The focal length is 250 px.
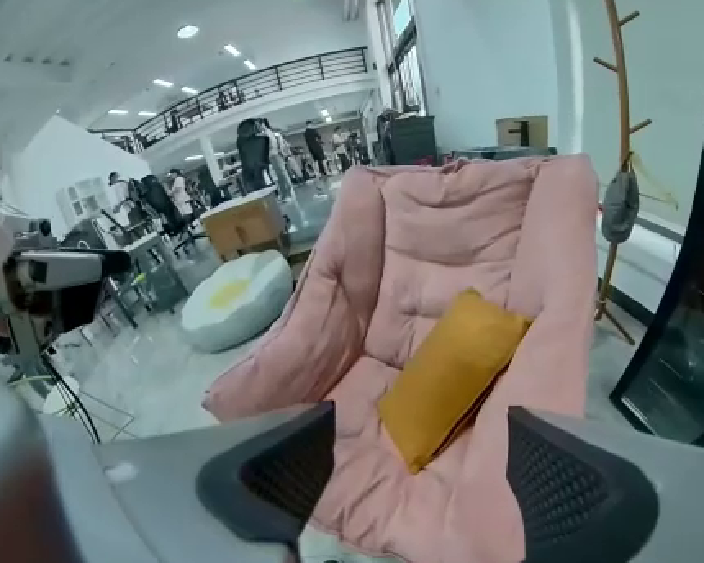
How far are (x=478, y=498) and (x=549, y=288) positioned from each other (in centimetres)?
33.5

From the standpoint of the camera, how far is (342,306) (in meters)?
0.625

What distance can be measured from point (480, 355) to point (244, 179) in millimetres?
2546

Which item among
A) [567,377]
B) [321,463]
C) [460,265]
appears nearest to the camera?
[321,463]

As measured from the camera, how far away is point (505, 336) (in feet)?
1.133

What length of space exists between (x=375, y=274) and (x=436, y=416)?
0.382m

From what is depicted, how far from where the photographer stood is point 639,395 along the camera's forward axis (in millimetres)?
410

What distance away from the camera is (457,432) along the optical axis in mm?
380

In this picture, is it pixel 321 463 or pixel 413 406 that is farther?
pixel 413 406

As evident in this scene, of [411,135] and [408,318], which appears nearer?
[408,318]

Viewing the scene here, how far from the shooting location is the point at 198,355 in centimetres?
169.1

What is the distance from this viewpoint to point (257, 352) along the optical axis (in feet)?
1.710

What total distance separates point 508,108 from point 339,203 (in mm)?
1715

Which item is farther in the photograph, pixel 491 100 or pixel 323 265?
pixel 491 100

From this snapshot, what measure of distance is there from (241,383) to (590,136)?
195.8 cm

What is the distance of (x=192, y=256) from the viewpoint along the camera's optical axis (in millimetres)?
3442

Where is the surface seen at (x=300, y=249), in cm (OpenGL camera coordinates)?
(-46.6, 28.5, -227.1)

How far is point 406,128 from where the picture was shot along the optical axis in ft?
7.346

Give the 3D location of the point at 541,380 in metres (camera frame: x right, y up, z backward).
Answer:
(0.253, -0.141, -0.260)

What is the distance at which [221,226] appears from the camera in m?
2.088

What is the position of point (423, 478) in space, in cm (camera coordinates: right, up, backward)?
(11.0, -36.4, -36.7)

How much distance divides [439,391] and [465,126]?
8.497ft

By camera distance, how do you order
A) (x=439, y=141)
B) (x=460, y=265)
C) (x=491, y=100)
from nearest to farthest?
(x=460, y=265)
(x=491, y=100)
(x=439, y=141)
